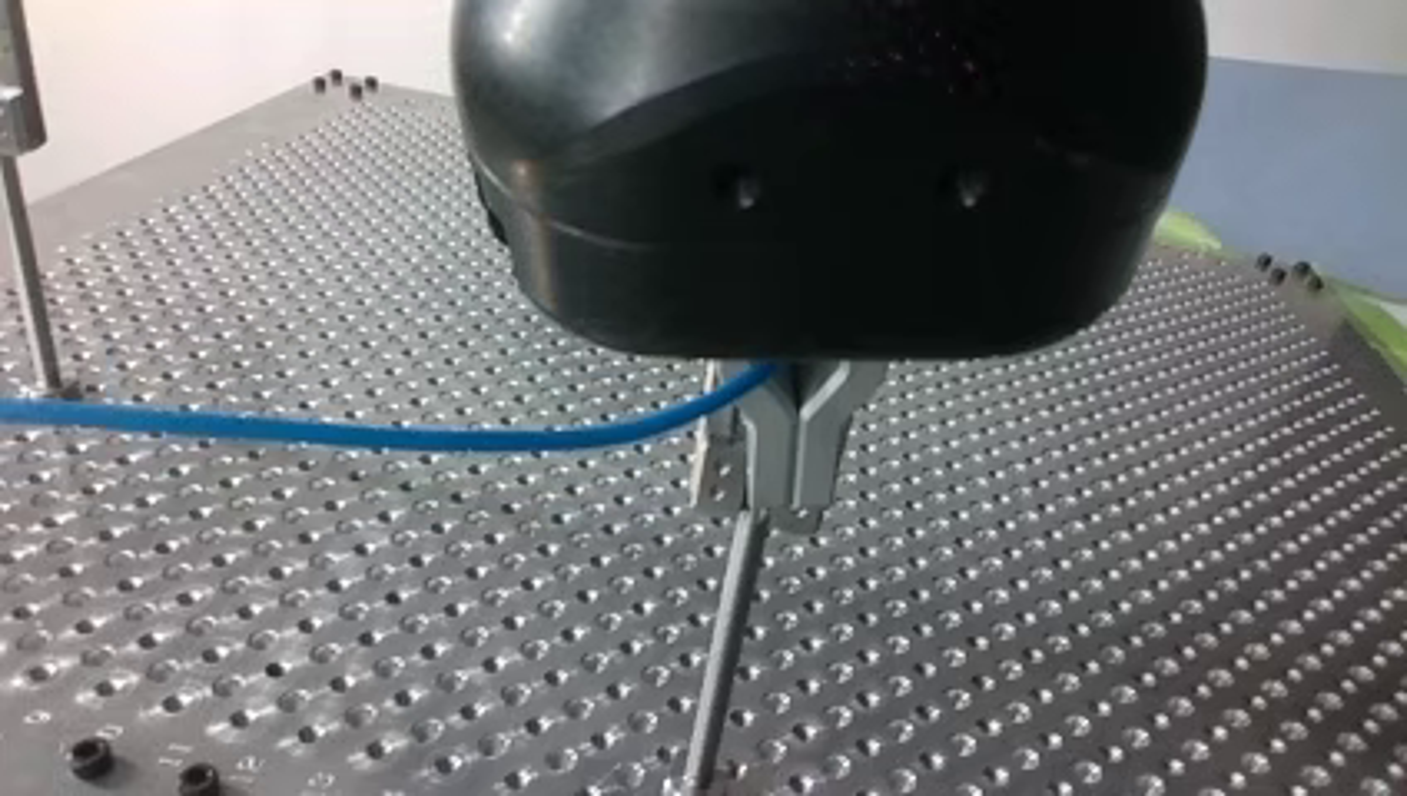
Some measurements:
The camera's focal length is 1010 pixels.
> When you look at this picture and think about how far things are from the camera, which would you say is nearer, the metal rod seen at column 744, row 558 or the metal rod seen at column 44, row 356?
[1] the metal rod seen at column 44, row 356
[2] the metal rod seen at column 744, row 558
[2] the metal rod seen at column 744, row 558
